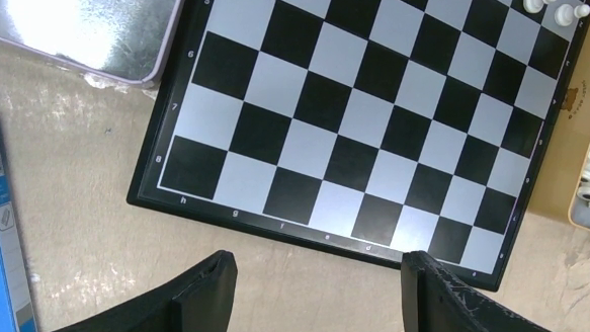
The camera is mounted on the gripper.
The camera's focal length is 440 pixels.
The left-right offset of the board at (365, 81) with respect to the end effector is 0.8 inches to the right.
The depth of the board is 11.2 inches.
